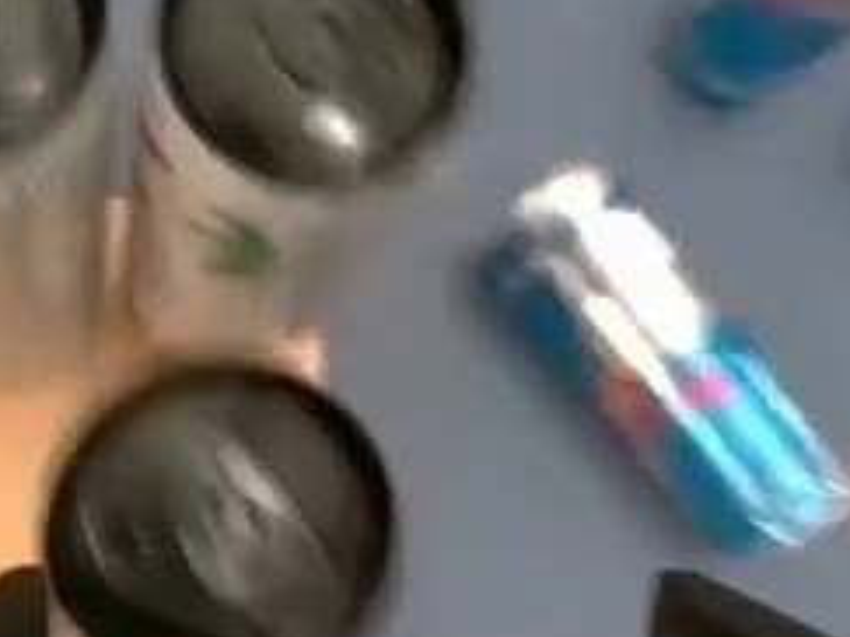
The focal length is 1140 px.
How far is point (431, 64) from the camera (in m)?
0.18
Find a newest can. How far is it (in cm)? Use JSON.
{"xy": [302, 103], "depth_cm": 17.7}
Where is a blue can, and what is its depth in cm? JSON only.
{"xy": [589, 299], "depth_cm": 35.1}
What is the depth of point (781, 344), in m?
0.40
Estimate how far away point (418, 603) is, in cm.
36.3
